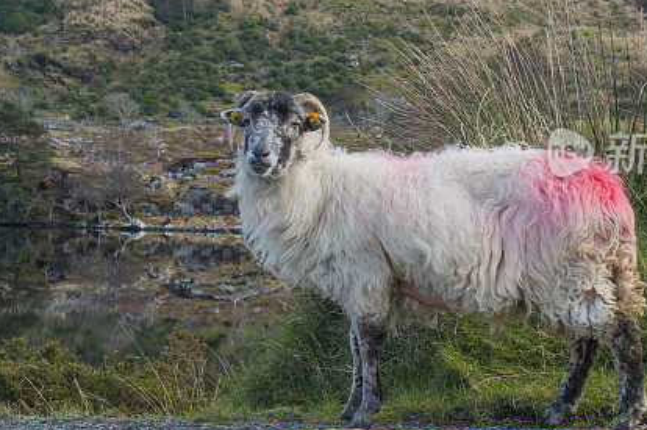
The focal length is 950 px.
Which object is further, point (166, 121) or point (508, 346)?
point (166, 121)

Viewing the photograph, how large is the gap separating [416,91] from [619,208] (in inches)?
168

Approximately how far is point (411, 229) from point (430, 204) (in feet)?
0.62

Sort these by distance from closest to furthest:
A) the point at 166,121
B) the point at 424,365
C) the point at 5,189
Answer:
the point at 424,365
the point at 5,189
the point at 166,121

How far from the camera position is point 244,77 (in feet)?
204

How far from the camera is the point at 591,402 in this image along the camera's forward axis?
19.7 ft

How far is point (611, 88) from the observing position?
930 centimetres

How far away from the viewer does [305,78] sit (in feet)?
184

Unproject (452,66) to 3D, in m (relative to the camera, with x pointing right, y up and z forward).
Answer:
(1.29, 1.49, 9.59)

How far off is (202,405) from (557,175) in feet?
13.6

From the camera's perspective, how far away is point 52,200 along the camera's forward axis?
4744 centimetres

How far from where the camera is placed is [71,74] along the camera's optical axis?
6608 cm

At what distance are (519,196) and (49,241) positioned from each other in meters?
37.0

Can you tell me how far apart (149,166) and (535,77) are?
41.0 metres

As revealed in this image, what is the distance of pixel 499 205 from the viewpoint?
5.80 metres

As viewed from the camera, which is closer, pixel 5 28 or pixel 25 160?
pixel 25 160

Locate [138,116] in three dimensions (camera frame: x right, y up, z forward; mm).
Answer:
(-11562, 6136, 58750)

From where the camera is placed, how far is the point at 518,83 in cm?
924

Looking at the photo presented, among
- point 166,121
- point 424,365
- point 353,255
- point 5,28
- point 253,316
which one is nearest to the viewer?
point 353,255

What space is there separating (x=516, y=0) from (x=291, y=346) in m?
54.5

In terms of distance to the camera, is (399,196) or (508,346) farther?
(508,346)

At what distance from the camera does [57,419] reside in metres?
5.63

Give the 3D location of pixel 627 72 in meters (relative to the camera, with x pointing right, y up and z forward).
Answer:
(3.05, 1.44, 9.72)
